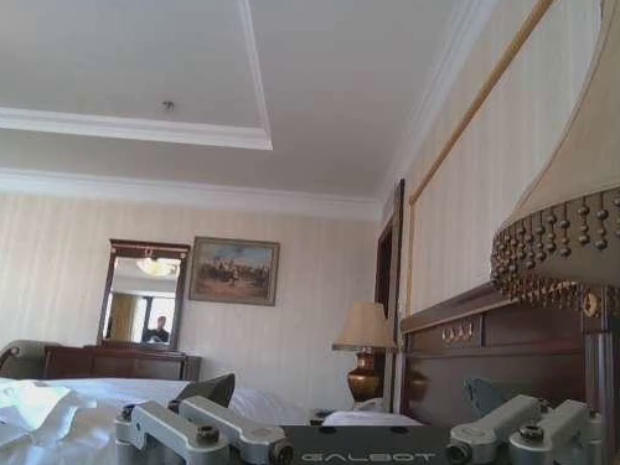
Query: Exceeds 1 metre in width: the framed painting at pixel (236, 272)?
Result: No
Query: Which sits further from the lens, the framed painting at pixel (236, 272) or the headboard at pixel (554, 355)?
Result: The framed painting
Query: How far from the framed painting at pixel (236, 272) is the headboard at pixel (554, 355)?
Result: 145.4 inches
